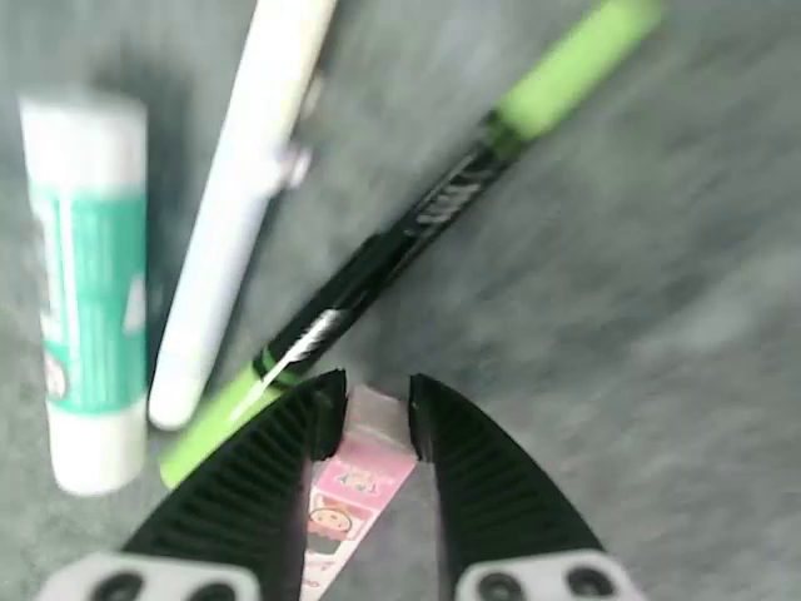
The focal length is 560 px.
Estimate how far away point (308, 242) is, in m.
0.126
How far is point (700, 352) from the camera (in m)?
0.134
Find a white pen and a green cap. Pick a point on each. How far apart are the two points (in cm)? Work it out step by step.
White pen: at (257, 162), depth ≈ 11.1 cm
Green cap: at (610, 31), depth ≈ 10.4 cm
Offset in the image plane ≈ 7.0 cm
Depth offset = 11.1 - 10.4 = 0.7 cm
Distance = sqrt(offset in the image plane^2 + depth offset^2) = sqrt(7.0^2 + 0.7^2) = 7.0 cm
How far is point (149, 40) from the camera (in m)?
0.109
